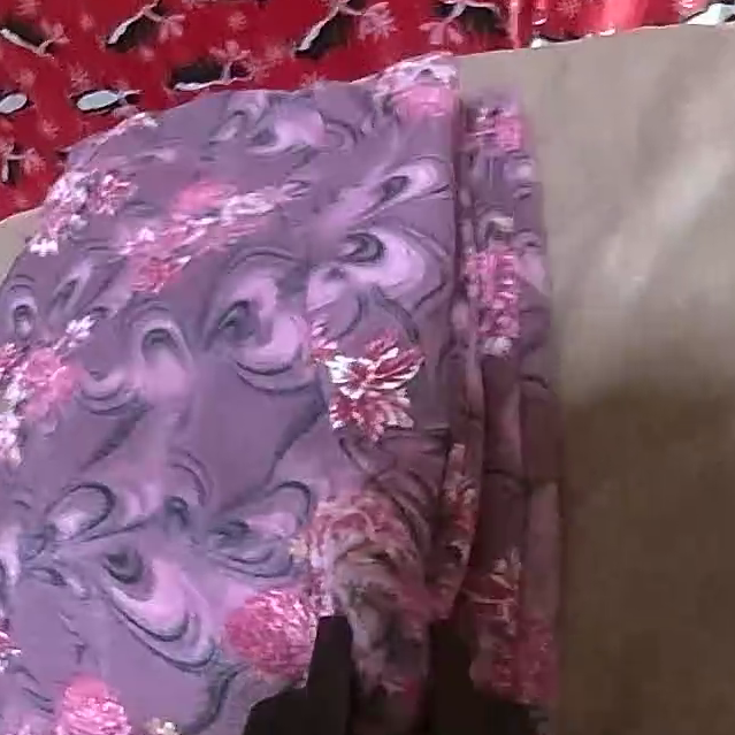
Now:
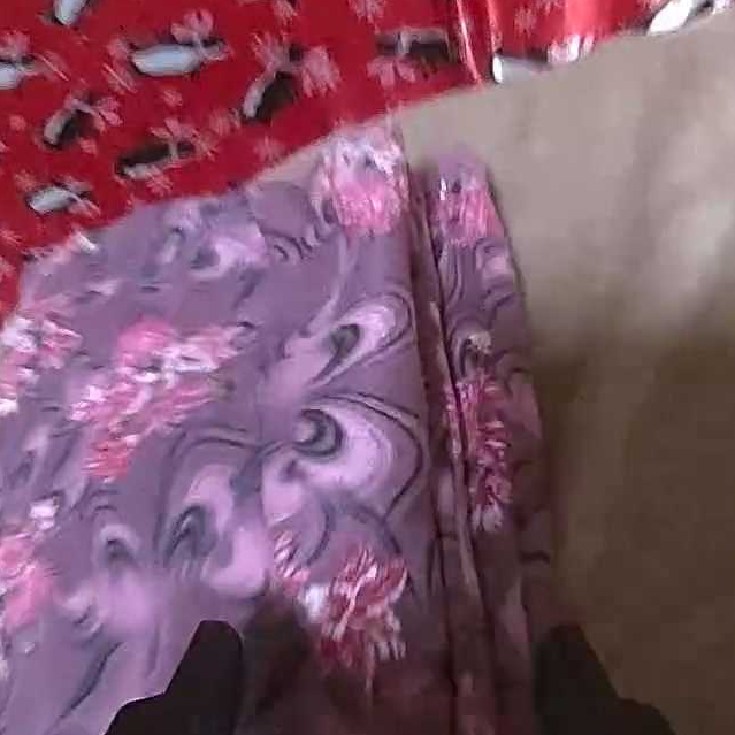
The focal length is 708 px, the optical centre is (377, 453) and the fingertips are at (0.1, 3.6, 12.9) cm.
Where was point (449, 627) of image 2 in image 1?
[451, 412]
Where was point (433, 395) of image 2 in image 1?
[459, 247]
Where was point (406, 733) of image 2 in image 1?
[403, 469]
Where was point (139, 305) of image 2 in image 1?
[196, 169]
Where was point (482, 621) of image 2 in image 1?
[481, 414]
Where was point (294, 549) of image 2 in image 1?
[327, 328]
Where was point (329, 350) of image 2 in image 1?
[378, 193]
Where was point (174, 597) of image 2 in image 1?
[212, 371]
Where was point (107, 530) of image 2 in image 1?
[151, 324]
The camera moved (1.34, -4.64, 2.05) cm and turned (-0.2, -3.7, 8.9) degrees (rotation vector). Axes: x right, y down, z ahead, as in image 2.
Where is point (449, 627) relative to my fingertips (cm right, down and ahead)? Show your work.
In image 1: (451, 412)
Lens distortion: small
Without the rotation = (451, 412) rotated by (0.2, 3.7, -8.9) degrees = (490, 395)
Shift in y = 395 - 627 = -232 px
Pixels from centre = 395 - 453 = -58 px
Depth = (focal length * move down - pixels from centre * move ahead) / shift = (708 * (-4.64) - (-58) * 2.05) / (-232) = (-3285.12 - (-118.9)) / (-232) = -3166.22 / (-232) = 13.6 cm
Right of the camera = (x - centre x) * depth / focal length = (449 - 377) * 13.6 / 708 = 1.4 cm
Down from the camera = (y - centre y) * depth / focal length = (627 - 453) * 13.6 / 708 = 3.3 cm
From the fingertips = (right, down, depth) - fingertips = (1.4, 3.3, 13.6) - (0.1, 3.6, 12.9) = (1.3, -0.3, 0.7) cm
Would the fingertips close on that exact spot? maybe
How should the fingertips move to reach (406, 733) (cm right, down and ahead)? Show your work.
In image 1: (403, 469)
Lens distortion: significant, but it mostly cancels in the depth
Without the rotation = (403, 469) rotated by (0.2, 3.7, -8.9) degrees = (451, 459)
Shift in y = 459 - 733 = -274 px
Pixels from centre = 459 - 453 = 6 px
Depth = (focal length * move down - pixels from centre * move ahead) / shift = (708 * (-4.64) - 6 * 2.05) / (-274) = (-3285.12 - 12.3) / (-274) = -3297.42 / (-274) = 12.0 cm
Right of the camera ≈ 0.5 cm
Down from the camera ≈ 5.0 cm
From the fingertips = (right, down, depth) - fingertips = (0.5, 5.0, 12.0) - (0.1, 3.6, 12.9) = (0.4, 1.4, -0.9) cm
Would the fingertips close on that exact spot? maybe
